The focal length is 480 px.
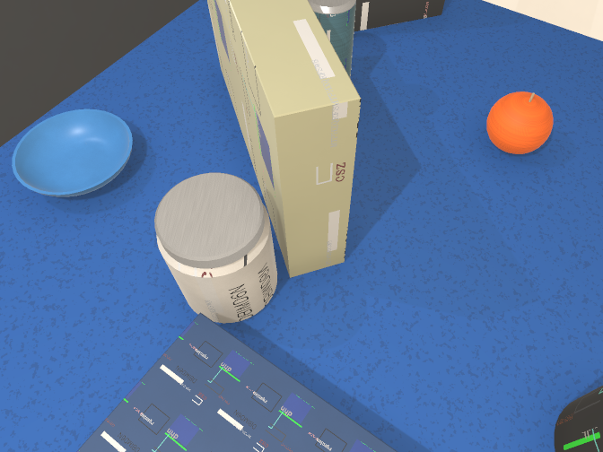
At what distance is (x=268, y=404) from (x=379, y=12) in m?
0.520

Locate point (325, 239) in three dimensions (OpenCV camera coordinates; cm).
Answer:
(2.0, 1.1, 40.3)

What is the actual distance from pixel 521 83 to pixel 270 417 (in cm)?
49.9

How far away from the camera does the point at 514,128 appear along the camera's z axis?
1.560ft

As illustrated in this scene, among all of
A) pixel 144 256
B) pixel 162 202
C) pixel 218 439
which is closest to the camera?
pixel 218 439

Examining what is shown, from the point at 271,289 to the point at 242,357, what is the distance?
3.10 inches

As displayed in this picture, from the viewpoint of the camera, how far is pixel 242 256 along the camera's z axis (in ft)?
1.119

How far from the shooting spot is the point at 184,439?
0.320 m

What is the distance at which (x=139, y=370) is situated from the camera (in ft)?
1.310

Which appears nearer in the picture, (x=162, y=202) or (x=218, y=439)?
(x=218, y=439)

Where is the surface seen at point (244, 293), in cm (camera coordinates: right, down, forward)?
(-4.4, 5.3, 37.7)

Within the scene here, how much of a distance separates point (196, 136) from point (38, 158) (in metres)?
0.162

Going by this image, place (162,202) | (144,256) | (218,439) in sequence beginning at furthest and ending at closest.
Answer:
1. (144,256)
2. (162,202)
3. (218,439)

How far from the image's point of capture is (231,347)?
353mm

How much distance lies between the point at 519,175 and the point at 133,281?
0.407 metres

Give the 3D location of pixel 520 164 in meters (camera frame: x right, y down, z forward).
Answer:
(0.241, -0.067, 0.510)

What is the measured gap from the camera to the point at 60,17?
76.6 cm

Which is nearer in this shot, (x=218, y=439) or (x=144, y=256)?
(x=218, y=439)

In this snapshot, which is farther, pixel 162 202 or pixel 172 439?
pixel 162 202

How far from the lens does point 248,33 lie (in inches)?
12.42

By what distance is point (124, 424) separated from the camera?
326mm

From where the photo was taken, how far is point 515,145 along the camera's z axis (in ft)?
1.594

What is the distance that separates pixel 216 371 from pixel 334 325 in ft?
0.379
